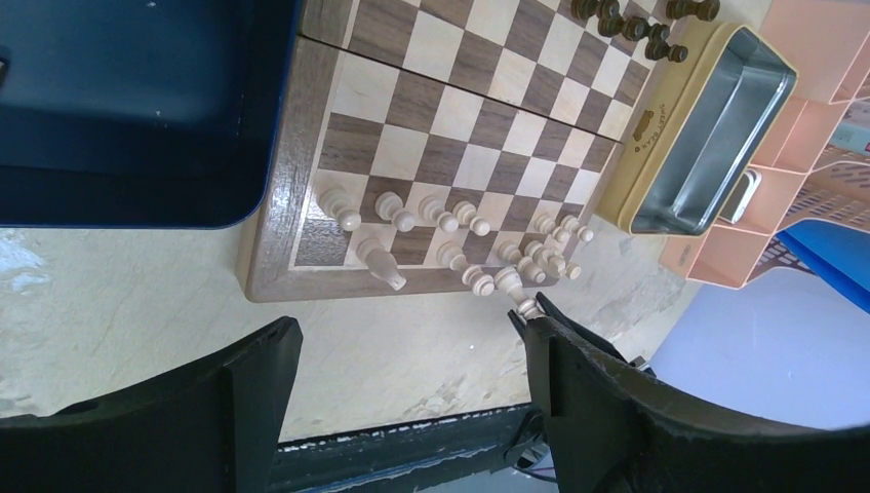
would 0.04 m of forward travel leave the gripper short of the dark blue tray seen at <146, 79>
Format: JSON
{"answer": true}
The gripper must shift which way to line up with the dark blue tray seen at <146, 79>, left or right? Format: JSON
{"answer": "left"}
